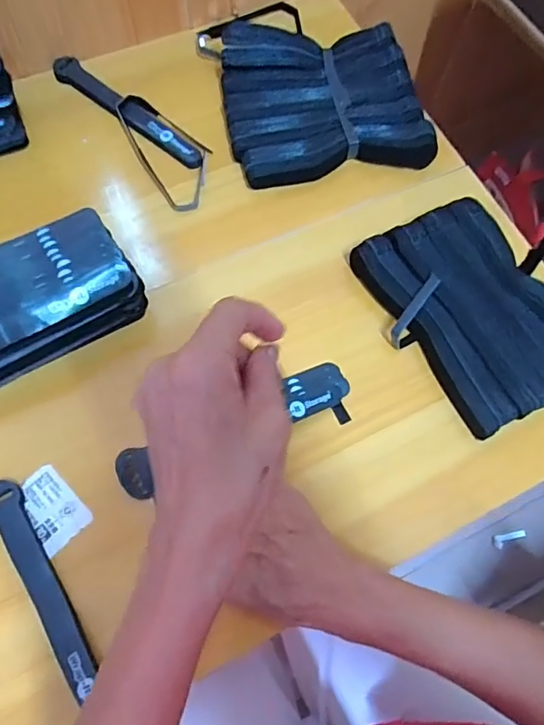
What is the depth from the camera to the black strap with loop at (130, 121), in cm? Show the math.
Edge pixels: (60, 57), (196, 208)
Real size parallel to the image plane ≈ 20.8 cm
Size in pixels = sqrt((196 - 60)^2 + (208 - 57)^2) = 203 px
Focal length ≈ 510 px
Depth = focal length * real size / size in pixels = 510 * 20.8 / 203 = 52.3 cm
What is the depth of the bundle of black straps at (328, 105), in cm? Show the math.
Edge pixels: (226, 127), (434, 127)
Real size parallel to the image plane ≈ 21.5 cm
Size in pixels = 434 - 226 = 208 px
Depth = focal length * real size / size in pixels = 510 * 21.5 / 208 = 52.7 cm
